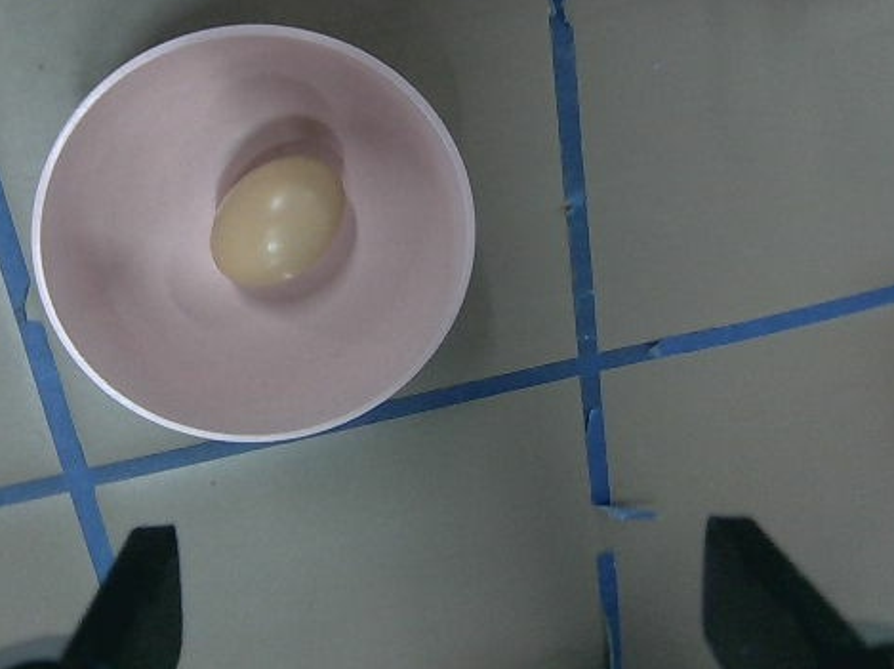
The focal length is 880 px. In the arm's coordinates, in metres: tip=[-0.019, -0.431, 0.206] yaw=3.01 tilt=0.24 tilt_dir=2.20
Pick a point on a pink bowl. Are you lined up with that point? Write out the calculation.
Pink bowl: at (220, 361)
Where the gripper would land: (321, 246)
Offset right in the image ≈ -0.041 m
Offset up in the image ≈ -0.049 m
Image right, in the arm's axes = (cos(yaw), sin(yaw)) = (cos(3.01), sin(3.01)) = (-0.991, 0.131)
Image up, in the arm's axes = (-sin(yaw), cos(yaw)) = (-0.131, -0.991)
Move = offset right × image right + offset up × image up = -0.041 × (-0.991, 0.131) + (-0.049) × (-0.131, -0.991) = (0.047, 0.043) m
New position = tip + move = (-0.019, -0.431) + (0.047, 0.043) = (0.028, -0.388) m
Length of the move = √(0.047² + 0.043²) = 0.064 m
Lined up (within 0.02 m)? 0.064 ≥ 0.02, so no
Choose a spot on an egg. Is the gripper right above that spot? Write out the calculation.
Egg: at (279, 216)
Where the gripper would land: (321, 246)
Offset right in the image ≈ -0.015 m
Offset up in the image ≈ 0.013 m
Image right, in the arm's axes = (cos(yaw), sin(yaw)) = (cos(3.01), sin(3.01)) = (-0.991, 0.131)
Image up, in the arm's axes = (-sin(yaw), cos(yaw)) = (-0.131, -0.991)
Move = offset right × image right + offset up × image up = -0.015 × (-0.991, 0.131) + 0.013 × (-0.131, -0.991) = (0.013, -0.015) m
New position = tip + move = (-0.019, -0.431) + (0.013, -0.015) = (-0.006, -0.446) m
Length of the move = √(0.013² + (-0.015)²) = 0.01985 m
Lined up (within 0.02 m)? 0.01985 < 0.02, so yes
